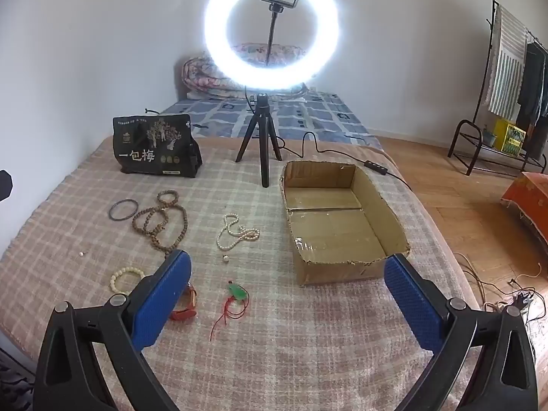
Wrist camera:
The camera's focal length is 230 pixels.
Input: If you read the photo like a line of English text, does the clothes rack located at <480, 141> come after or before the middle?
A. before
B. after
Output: B
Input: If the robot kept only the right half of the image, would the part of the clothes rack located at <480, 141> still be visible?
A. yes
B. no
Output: A
